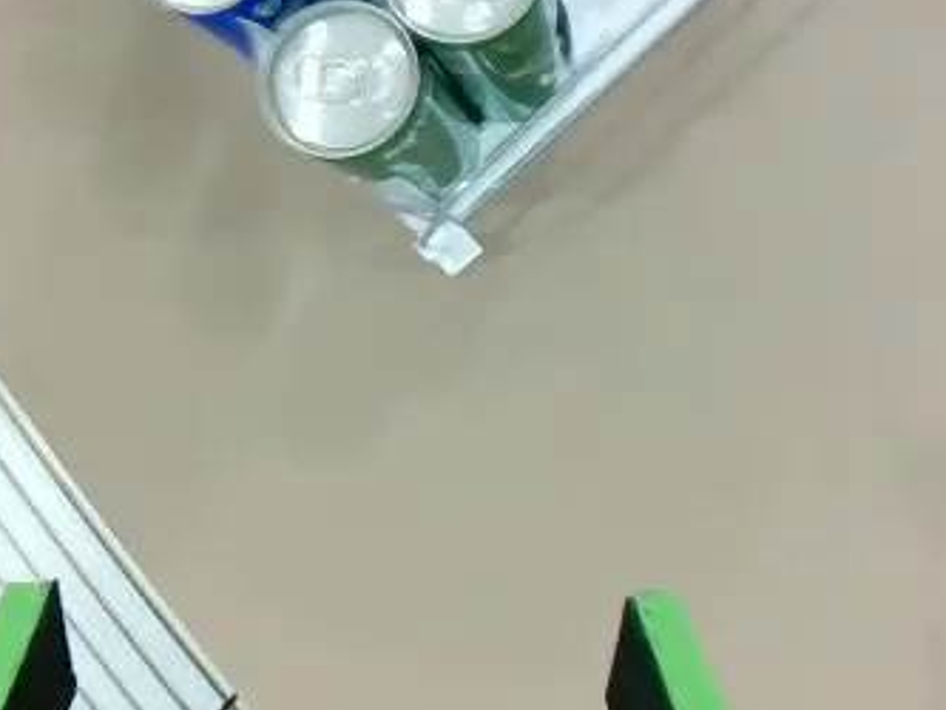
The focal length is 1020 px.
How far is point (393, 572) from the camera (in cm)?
46.2
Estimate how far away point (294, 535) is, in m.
0.48
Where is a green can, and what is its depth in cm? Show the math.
Pixel: (348, 95)
Opposite edges: (305, 153), (424, 61)
Size in the image = sqrt((424 - 305)^2 + (153 - 61)^2) = 150 px
True size: about 4.8 cm
Depth = focal length * true size / size in the image = 1020 * 4.8 / 150 = 32.6 cm
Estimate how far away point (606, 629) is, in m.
0.43
